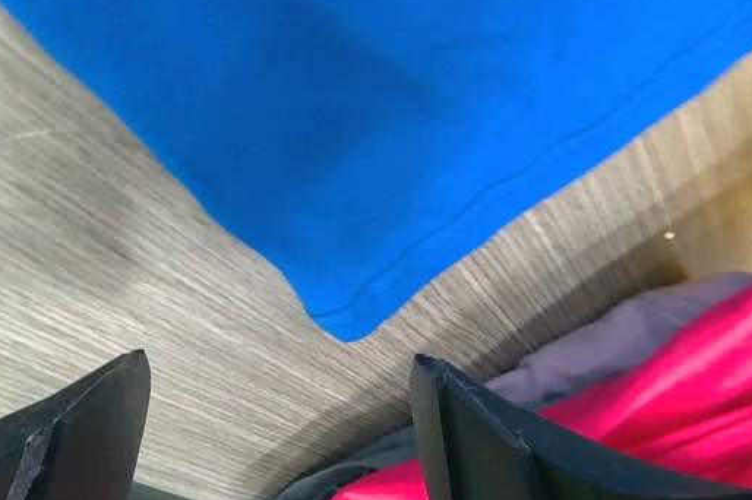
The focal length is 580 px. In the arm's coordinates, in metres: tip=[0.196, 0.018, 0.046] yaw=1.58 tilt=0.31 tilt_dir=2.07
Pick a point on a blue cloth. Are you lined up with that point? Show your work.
Blue cloth: pixel (369, 104)
Where the gripper would land: (250, 275)
Error right in the image ≈ 0.032 m
Error up in the image ≈ 0.052 m
Image right, in the arm's axes = (cos(yaw), sin(yaw)) = (cos(1.58), sin(1.58)) = (-0.009, 1.000)
Image up, in the arm's axes = (-sin(yaw), cos(yaw)) = (-1.000, -0.009)
Move = error right · image right + error up · image up = 0.032 · (-0.009, 1.000) + 0.052 · (-1.000, -0.009) = (-0.052, 0.032) m
Target = tip + move = (0.196, 0.018) + (-0.052, 0.032) = (0.144, 0.050) m
Length of the move = √((-0.052)² + 0.032²) = 0.061 m
Lined up (within 0.02 m)? 0.061 ≥ 0.02, so no
